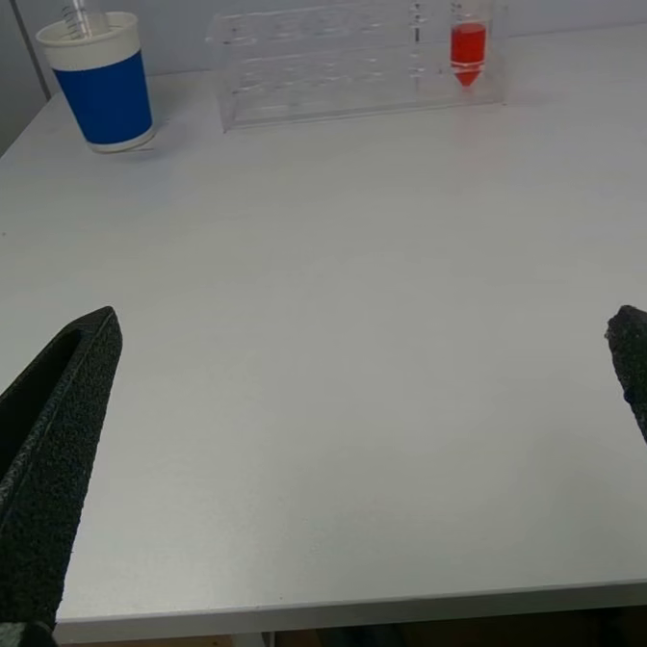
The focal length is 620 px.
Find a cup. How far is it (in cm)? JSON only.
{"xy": [98, 61], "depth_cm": 47.3}
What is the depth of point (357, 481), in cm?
25.9
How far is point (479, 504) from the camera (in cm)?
24.5
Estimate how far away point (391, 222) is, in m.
0.40
